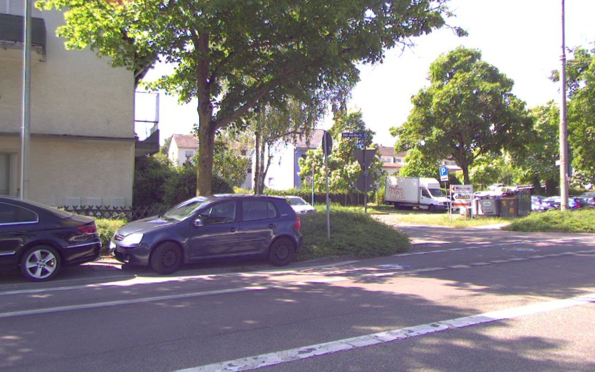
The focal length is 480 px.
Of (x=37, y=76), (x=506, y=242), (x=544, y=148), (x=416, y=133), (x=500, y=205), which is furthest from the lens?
(x=544, y=148)

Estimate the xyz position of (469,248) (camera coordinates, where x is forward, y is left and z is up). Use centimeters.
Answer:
(1291, -448, -157)

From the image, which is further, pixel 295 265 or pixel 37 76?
pixel 37 76

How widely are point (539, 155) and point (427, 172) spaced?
2713cm

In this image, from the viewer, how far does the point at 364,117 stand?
154 ft

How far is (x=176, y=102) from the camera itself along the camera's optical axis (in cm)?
1612

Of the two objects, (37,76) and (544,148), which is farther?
(544,148)

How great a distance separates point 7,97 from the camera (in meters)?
16.2

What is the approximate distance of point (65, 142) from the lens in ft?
56.0

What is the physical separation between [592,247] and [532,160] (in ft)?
175

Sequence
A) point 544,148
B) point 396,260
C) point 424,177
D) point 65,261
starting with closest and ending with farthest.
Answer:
point 65,261 → point 396,260 → point 424,177 → point 544,148

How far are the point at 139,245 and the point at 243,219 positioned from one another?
7.23 feet

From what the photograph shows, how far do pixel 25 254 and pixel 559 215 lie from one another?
2128 cm

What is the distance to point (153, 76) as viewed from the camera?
15.1 m

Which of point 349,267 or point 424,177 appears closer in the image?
point 349,267

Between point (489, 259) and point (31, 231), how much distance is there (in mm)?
9057

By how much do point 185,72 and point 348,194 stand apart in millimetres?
35509

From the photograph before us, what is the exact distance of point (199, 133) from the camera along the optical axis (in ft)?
42.3

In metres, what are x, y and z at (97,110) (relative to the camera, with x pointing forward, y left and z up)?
(17.53, 7.46, 2.70)

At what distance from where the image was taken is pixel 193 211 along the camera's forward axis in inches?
375

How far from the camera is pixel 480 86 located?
2627 centimetres

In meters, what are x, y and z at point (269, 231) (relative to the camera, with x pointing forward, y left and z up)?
(10.33, 0.62, -0.93)

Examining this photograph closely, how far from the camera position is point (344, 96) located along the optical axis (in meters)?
22.6
